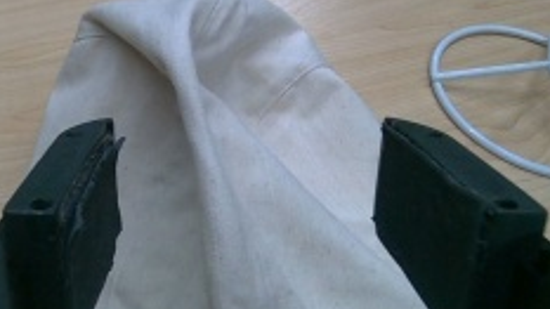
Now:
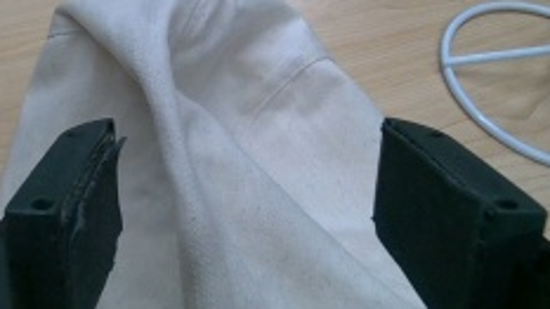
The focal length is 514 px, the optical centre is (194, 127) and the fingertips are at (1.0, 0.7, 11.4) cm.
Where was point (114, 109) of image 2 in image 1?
[132, 106]
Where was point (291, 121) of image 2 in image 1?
[293, 122]
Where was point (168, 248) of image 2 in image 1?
[185, 225]
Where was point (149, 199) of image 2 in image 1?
[165, 185]
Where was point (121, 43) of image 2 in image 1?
[149, 38]
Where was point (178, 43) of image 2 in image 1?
[197, 41]
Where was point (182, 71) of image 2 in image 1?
[201, 66]
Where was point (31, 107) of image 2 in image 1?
[57, 104]
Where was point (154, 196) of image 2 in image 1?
[169, 182]
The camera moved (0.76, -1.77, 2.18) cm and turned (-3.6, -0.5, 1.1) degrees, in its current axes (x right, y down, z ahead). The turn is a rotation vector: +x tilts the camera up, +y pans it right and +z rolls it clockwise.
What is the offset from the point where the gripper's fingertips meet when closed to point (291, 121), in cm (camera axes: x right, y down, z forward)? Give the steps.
In image 1: (293, 122)
Lens distortion: small
Without the rotation = (293, 122) rotated by (3.6, 0.5, -1.1) degrees = (298, 88)
Disparity in y = 88 - 121 = -33 px
Pixels from centre = 88 - 127 = -39 px
Depth = (focal length * move down - pixels from centre * move ahead) / disparity = (514 * (-1.77) - (-39) * 2.18) / (-33) = (-909.78 - (-85.02)) / (-33) = -824.76 / (-33) = 25.0 cm
Right of the camera = (x - centre x) * depth / focal length = (291 - 194) * 25.0 / 514 = 4.7 cm
Down from the camera = (y - centre y) * depth / focal length = (121 - 127) * 25.0 / 514 = -0.3 cm
Offset = (right, down, depth) - fingertips = (4.7, -0.3, 25.0) - (1.0, 0.7, 11.4) = (3.7, -1.0, 13.6) cm
Is that point where the fingertips would close? no
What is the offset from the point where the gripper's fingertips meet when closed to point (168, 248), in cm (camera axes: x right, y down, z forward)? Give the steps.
In image 1: (185, 225)
Lens distortion: small
Without the rotation = (185, 225) rotated by (3.6, 0.5, -1.1) degrees = (191, 192)
Disparity in y = 192 - 248 = -56 px
Pixels from centre = 192 - 127 = 65 px
Depth = (focal length * move down - pixels from centre * move ahead) / disparity = (514 * (-1.77) - 65 * 2.18) / (-56) = (-909.78 - 141.7) / (-56) = -1051.48 / (-56) = 18.8 cm
Right of the camera = (x - centre x) * depth / focal length = (168 - 194) * 18.8 / 514 = -1.0 cm
Down from the camera = (y - centre y) * depth / focal length = (248 - 127) * 18.8 / 514 = 4.4 cm
Offset = (right, down, depth) - fingertips = (-1.0, 4.4, 18.8) - (1.0, 0.7, 11.4) = (-2.0, 3.7, 7.4) cm
Is that point where the fingertips would close? no
